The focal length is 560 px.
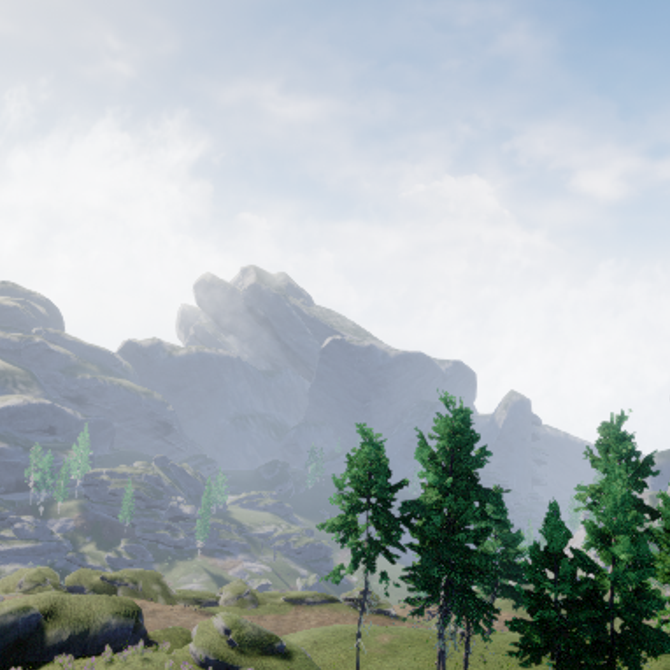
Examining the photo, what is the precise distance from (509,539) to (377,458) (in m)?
23.0

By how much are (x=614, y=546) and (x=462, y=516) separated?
20.0ft

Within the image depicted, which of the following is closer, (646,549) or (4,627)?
(646,549)

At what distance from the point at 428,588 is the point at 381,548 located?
387 cm

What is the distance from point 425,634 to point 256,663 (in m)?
15.0

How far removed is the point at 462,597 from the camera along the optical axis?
90.8 feet

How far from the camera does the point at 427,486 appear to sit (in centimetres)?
3065

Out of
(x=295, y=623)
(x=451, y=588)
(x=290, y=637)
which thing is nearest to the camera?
(x=451, y=588)

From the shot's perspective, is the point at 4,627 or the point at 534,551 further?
the point at 4,627

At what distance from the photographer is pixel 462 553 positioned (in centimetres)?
2826

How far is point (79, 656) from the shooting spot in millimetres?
29954

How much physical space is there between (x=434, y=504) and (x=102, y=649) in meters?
19.1

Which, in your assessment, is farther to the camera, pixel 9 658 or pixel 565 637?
pixel 9 658

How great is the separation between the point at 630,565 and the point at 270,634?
16.5 meters

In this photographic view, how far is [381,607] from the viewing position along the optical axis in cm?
6661

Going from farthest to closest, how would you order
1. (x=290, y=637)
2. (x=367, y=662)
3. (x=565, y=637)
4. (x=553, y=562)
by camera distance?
(x=290, y=637)
(x=367, y=662)
(x=553, y=562)
(x=565, y=637)

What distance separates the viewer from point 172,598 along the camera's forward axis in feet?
193

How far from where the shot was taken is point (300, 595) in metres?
65.8

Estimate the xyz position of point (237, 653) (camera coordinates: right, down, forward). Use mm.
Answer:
(-4901, 15088, 28061)

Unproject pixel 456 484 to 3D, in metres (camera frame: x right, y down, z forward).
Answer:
(5.54, 7.10, 28.64)

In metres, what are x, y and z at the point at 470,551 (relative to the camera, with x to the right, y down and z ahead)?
(6.01, 9.98, 28.23)

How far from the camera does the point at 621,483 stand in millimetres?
25651

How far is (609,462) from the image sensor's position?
1395 inches
